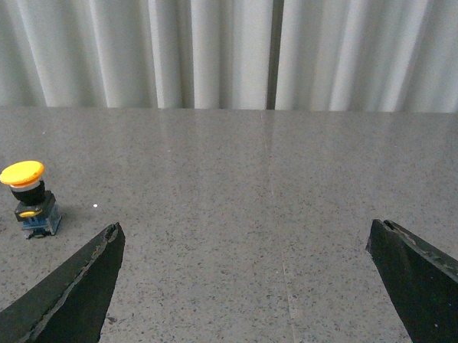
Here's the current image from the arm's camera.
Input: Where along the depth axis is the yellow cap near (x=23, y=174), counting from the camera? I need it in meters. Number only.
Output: 0.295
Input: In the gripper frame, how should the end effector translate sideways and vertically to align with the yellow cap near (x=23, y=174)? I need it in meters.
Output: left: 0.194, down: 0.088
